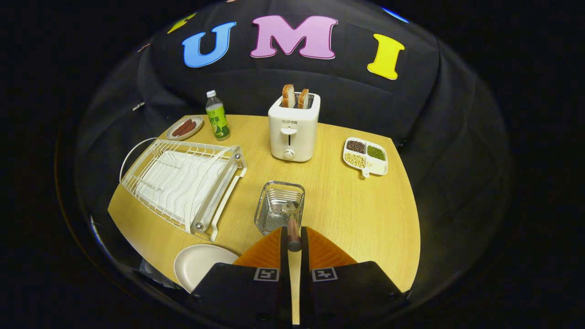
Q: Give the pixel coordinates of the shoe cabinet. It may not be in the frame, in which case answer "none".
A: none
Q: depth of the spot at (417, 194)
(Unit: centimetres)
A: About 61.8 centimeters from the camera.
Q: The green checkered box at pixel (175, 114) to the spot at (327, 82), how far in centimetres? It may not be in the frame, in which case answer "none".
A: none
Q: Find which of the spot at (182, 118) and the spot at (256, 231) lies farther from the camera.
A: The spot at (182, 118), it's more distant.
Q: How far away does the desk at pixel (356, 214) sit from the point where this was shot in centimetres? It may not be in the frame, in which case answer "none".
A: The desk at pixel (356, 214) sits about 30.7 centimeters away.
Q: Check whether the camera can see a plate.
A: yes
